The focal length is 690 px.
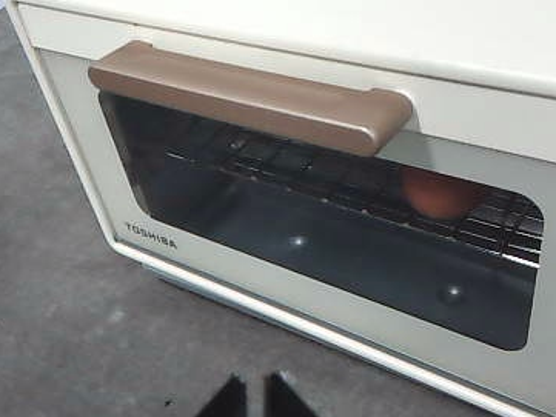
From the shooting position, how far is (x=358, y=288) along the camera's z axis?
0.340 metres

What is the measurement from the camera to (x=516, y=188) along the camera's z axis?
0.791ft

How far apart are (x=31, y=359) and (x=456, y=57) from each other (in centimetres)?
31.7

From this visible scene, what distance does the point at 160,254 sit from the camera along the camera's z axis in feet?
1.397

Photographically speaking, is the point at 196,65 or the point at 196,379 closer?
the point at 196,65

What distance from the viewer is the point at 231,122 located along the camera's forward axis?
258 millimetres

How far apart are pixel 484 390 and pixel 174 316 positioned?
0.632 feet

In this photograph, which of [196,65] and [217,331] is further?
[217,331]

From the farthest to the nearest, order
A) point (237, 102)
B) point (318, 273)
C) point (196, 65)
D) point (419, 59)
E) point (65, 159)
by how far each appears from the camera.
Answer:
1. point (65, 159)
2. point (318, 273)
3. point (196, 65)
4. point (237, 102)
5. point (419, 59)

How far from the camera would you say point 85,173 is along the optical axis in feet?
1.330

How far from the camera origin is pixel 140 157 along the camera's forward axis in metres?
0.393

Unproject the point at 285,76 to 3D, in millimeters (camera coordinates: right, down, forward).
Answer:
(3, -49, 261)

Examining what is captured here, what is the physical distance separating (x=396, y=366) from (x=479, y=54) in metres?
0.179

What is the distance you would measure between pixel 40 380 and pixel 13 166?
0.797ft

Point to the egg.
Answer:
[439, 194]

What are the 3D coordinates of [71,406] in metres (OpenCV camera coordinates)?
(-0.117, 0.113, 0.388)

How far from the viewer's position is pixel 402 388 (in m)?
0.370

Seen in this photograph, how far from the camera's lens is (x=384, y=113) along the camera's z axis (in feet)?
0.764
